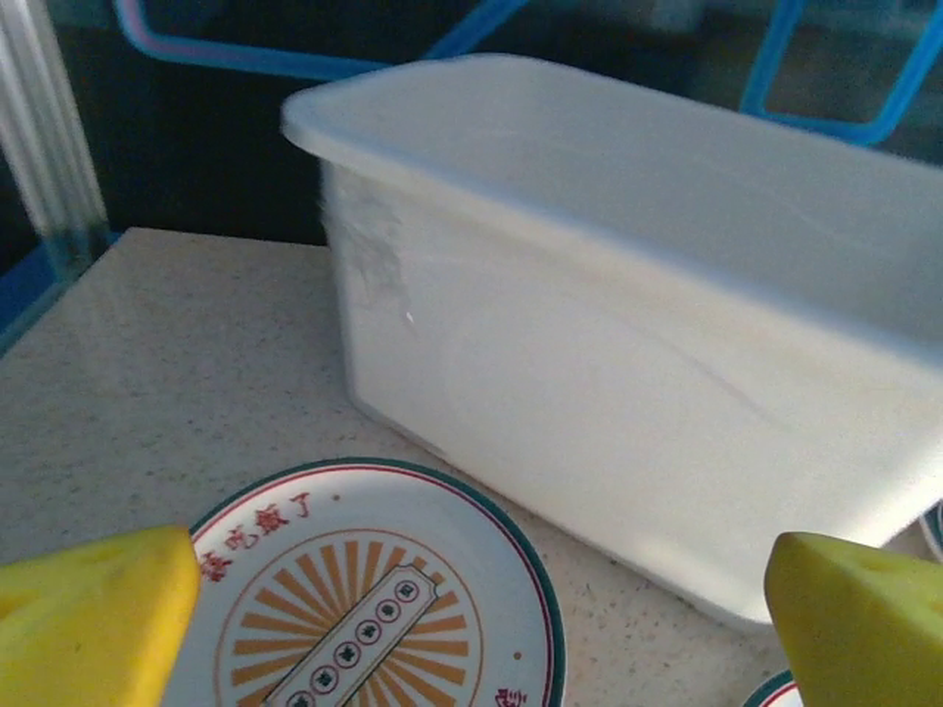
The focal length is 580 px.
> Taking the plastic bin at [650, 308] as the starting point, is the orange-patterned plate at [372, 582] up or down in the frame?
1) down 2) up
1
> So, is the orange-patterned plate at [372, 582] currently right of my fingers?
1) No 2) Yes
1
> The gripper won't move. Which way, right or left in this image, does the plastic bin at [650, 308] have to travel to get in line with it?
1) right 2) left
2
